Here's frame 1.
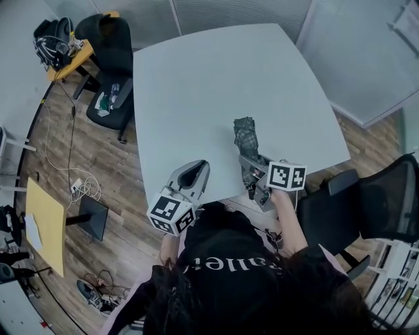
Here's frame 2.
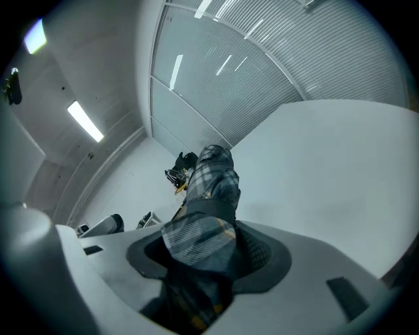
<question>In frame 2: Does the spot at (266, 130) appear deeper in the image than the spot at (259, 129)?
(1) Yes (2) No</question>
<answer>2</answer>
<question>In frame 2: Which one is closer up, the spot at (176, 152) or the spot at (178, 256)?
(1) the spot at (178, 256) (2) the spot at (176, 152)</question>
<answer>1</answer>
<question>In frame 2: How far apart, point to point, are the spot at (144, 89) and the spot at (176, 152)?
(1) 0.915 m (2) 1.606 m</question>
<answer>2</answer>
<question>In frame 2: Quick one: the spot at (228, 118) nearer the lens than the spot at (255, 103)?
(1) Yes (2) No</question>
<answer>2</answer>
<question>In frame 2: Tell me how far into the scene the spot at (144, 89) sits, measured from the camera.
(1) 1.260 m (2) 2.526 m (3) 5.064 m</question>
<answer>1</answer>
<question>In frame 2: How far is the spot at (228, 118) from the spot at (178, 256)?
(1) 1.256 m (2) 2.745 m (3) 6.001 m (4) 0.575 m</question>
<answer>1</answer>
